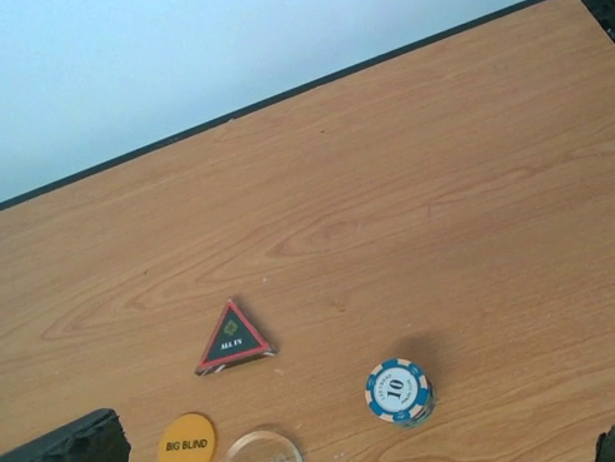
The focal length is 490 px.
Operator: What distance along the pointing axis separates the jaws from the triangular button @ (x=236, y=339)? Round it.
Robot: 0.25 meters.
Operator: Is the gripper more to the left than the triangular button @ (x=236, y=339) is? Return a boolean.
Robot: False
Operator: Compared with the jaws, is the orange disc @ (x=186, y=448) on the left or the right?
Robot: Left.
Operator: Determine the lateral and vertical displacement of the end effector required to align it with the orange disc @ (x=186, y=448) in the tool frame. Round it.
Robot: Left 0.13 meters and down 0.22 meters.
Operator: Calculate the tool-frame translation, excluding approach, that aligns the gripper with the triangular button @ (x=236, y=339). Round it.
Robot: Left 0.10 meters and down 0.16 meters.
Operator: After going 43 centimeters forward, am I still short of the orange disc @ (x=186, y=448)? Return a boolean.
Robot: False
